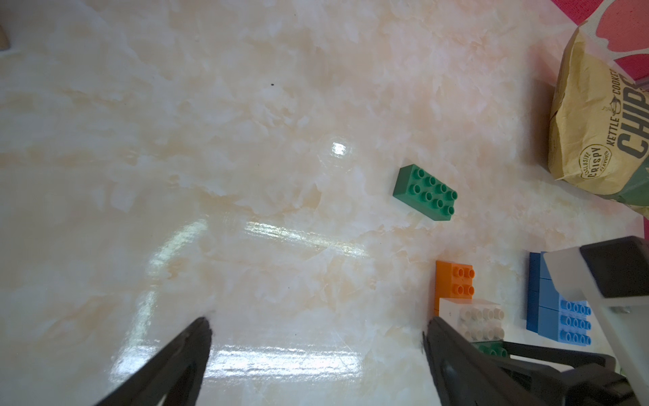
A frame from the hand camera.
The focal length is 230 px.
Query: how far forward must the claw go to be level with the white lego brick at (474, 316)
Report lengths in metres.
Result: 0.08 m
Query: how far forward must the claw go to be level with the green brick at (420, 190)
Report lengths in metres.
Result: 0.14 m
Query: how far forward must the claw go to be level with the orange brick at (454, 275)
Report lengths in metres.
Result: 0.11 m
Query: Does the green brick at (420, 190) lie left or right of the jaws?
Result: right
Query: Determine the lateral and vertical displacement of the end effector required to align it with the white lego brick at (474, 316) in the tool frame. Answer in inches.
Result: right 6 in; down 4 in
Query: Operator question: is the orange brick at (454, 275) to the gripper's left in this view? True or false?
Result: false
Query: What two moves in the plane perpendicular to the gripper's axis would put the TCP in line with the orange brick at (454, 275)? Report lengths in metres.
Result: right 0.14 m; down 0.08 m
